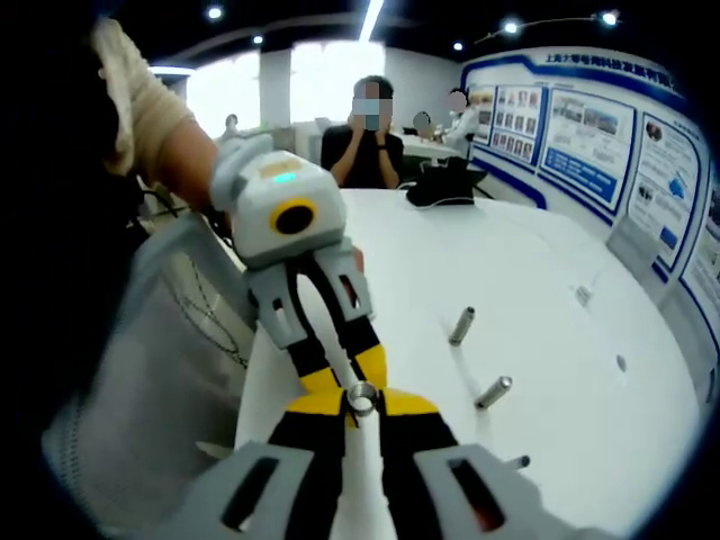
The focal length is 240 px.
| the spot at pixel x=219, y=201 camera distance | 4.7 inches |
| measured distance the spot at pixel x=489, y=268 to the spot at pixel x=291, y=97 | 185.0 inches |
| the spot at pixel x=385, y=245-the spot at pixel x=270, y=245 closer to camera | the spot at pixel x=270, y=245 |
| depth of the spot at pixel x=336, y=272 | 6.6 inches |
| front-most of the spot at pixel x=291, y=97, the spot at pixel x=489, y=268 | the spot at pixel x=489, y=268 |
